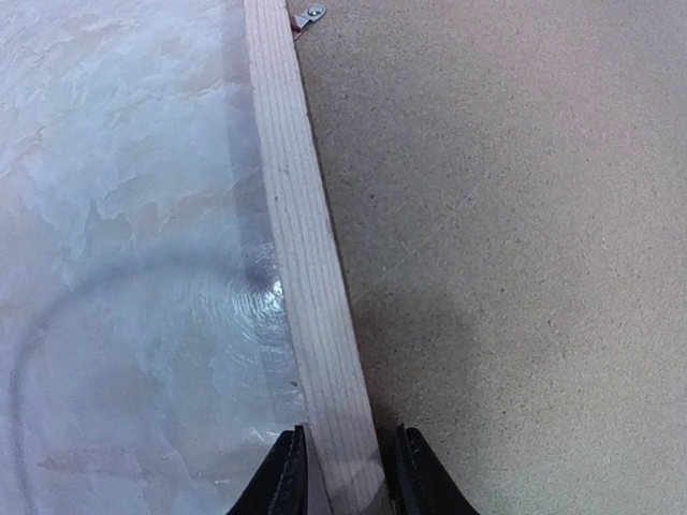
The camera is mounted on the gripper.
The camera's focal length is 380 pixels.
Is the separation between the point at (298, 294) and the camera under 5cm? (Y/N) N.
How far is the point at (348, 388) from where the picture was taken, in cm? 9.0
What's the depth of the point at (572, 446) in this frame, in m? 0.094
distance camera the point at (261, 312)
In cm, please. 11.3
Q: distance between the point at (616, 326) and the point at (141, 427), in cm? 16.0
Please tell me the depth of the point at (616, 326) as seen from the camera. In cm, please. 10.1
